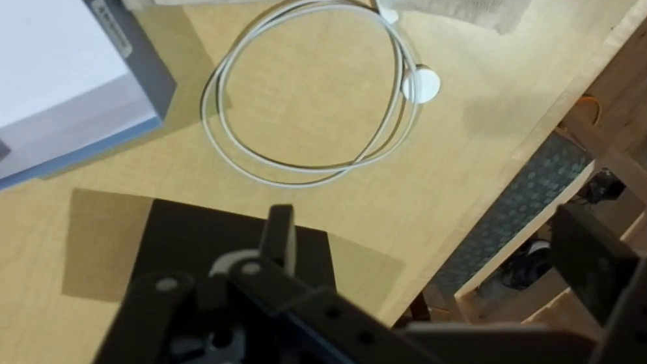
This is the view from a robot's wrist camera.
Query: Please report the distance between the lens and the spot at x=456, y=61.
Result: 0.349 m.
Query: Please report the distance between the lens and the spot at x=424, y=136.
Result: 0.385 m.
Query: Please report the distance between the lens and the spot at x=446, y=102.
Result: 0.369 m.
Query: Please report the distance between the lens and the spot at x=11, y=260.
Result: 0.418 m.
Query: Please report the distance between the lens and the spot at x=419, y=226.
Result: 0.443 m.
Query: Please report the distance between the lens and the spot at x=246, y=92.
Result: 0.347 m.
